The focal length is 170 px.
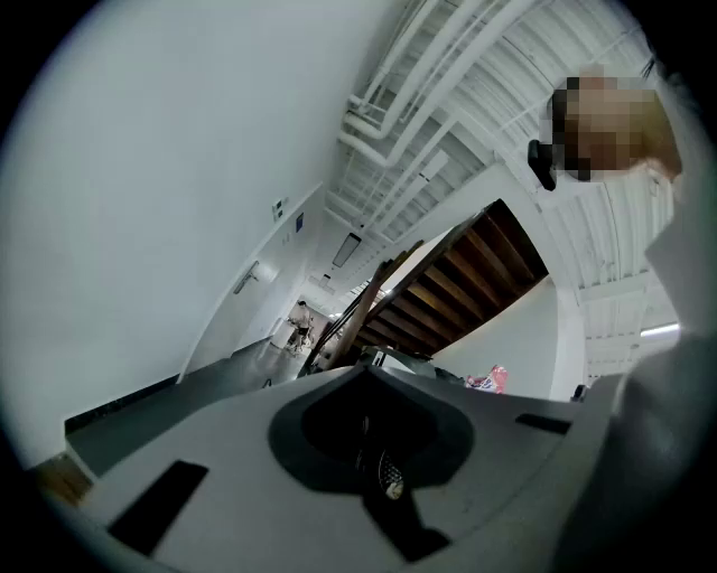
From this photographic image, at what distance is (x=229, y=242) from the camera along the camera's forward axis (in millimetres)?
803

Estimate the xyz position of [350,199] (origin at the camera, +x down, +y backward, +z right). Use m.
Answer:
(-1.160, -2.170, -0.186)

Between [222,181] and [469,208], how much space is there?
1.774m

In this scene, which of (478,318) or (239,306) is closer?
(239,306)

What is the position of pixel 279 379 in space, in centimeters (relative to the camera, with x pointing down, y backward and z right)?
(144.8, -218.1, -126.3)

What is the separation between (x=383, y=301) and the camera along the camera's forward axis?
214.6cm

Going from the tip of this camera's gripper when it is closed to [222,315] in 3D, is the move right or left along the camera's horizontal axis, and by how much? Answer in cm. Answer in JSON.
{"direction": "left", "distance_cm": 118.4}

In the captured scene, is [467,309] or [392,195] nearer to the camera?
[392,195]

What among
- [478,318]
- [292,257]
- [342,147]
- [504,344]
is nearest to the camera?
[342,147]

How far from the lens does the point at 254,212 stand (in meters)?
0.878

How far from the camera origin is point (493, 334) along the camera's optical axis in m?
1.780

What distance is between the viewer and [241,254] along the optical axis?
3.311 feet

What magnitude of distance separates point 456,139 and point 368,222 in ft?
4.231

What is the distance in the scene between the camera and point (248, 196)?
731 millimetres

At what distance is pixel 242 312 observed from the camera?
1579 millimetres

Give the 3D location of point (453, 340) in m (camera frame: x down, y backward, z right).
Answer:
(0.836, -2.236, 1.311)

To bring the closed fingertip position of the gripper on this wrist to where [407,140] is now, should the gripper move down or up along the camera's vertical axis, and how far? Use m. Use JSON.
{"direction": "up", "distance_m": 1.092}

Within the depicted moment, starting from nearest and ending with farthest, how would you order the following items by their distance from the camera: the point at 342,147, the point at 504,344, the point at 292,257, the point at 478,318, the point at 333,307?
the point at 342,147 → the point at 504,344 → the point at 478,318 → the point at 292,257 → the point at 333,307

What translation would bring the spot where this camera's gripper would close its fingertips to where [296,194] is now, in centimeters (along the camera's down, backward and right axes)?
(-79.3, -112.6, -56.0)

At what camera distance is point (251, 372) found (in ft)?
5.982

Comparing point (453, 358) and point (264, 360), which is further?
point (264, 360)

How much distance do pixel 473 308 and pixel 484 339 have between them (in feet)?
1.492

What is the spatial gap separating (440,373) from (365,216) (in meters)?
1.973

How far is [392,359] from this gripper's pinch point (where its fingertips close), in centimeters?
130.6

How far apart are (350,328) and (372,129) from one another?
7.217 feet

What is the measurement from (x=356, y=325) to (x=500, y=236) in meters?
2.008

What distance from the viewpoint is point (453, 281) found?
73.15 inches
